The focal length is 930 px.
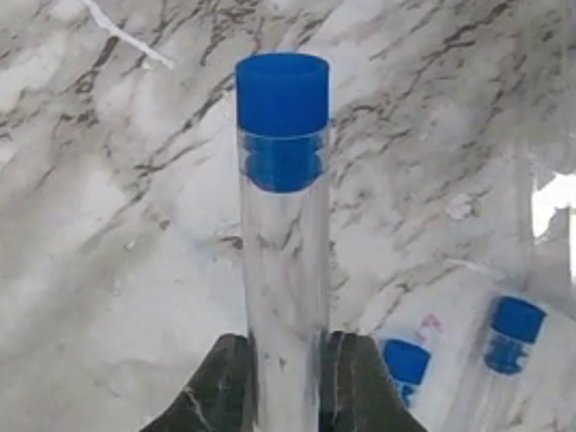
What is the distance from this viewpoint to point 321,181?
5.21 inches

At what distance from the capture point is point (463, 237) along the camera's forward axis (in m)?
0.25

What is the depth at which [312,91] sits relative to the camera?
127 millimetres

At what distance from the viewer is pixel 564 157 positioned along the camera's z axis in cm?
24.5

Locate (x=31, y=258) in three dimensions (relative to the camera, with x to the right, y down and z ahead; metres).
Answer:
(-0.064, 0.011, 0.239)

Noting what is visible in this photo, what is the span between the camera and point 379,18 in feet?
0.78

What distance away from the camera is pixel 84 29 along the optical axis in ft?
0.77

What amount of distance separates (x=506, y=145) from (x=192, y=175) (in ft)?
0.27

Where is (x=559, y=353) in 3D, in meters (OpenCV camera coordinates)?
(0.075, 0.038, 0.252)

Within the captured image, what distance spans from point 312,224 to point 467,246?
122mm

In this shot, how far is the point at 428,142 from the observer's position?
0.24m

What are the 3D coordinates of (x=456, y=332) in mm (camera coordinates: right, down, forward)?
(46, 31, 249)

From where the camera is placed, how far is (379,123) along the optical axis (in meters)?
0.24

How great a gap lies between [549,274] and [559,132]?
0.04 metres

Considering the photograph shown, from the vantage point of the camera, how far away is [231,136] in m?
0.24
